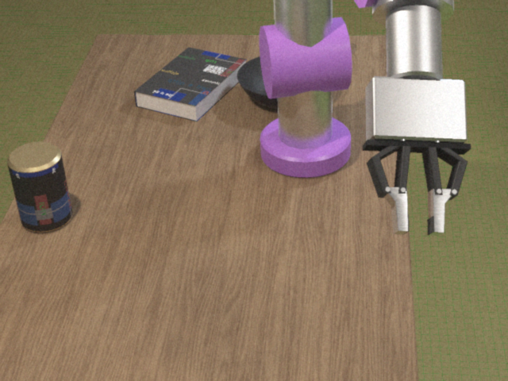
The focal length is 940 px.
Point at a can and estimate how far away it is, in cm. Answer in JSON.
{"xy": [40, 186], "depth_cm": 128.0}
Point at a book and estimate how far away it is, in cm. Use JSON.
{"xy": [190, 84], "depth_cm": 159.9}
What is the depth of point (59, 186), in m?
1.30
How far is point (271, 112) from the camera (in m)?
1.57
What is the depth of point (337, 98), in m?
1.60
